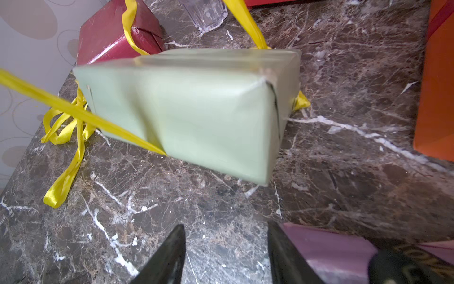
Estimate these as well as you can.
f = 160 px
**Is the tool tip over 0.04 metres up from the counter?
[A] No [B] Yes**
B

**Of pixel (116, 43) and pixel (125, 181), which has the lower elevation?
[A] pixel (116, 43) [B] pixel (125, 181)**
B

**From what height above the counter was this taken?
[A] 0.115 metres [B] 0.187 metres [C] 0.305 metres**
B

